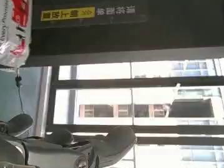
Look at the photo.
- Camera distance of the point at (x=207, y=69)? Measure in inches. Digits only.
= 96.2
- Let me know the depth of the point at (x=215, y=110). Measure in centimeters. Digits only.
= 232.7
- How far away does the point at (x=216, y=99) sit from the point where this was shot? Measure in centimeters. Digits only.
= 235.3
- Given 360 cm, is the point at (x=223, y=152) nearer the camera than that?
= yep
